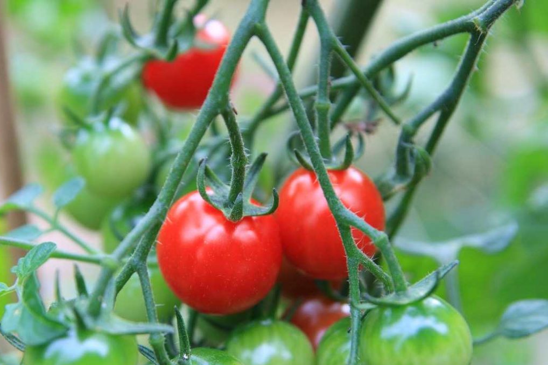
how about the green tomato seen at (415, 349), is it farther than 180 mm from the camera yep
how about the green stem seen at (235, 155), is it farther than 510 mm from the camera nope
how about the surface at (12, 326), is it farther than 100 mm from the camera yep
